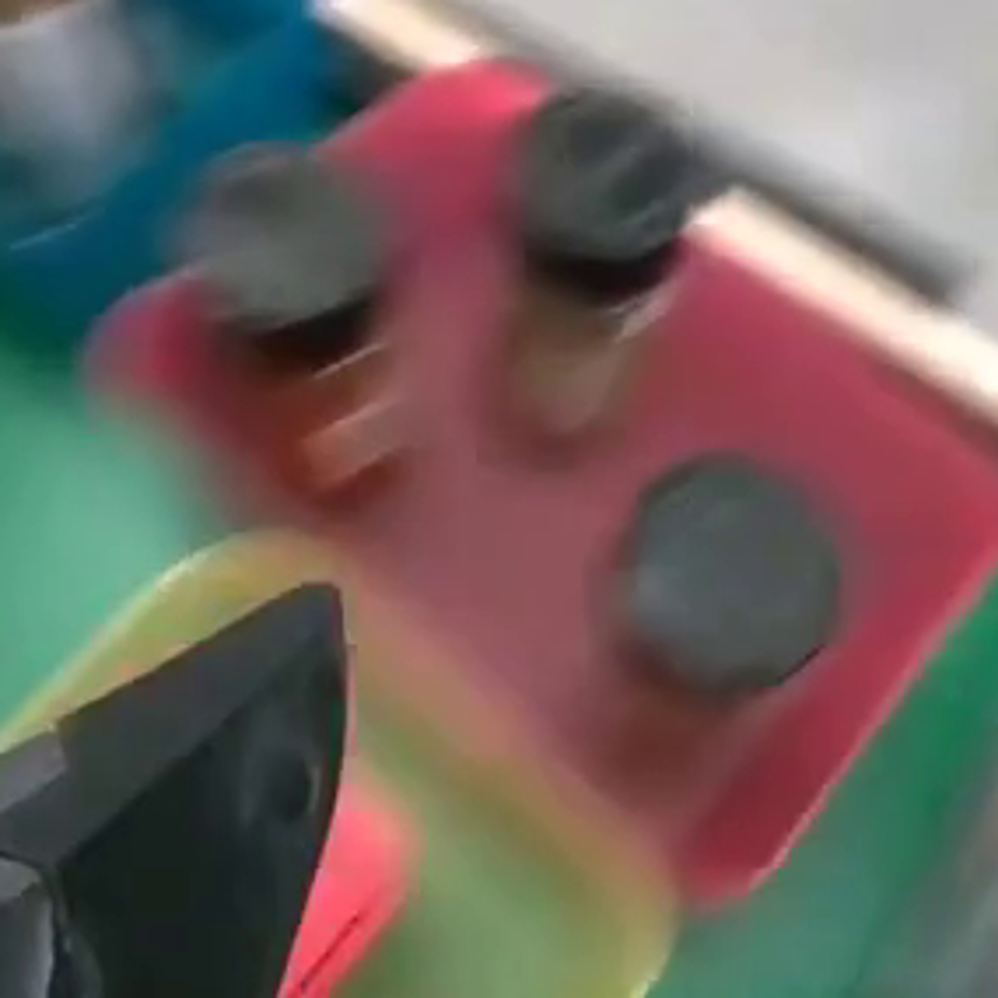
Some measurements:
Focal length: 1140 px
> Which way could the black cap at 726,544 slide in the image and risk hitting the small black-capped spice bottle at 288,229, left or right?
left
> If the picture were mirrored horizontally, on which side of the black cap at 726,544 would the small black-capped spice bottle at 288,229 show up, left or right?
right
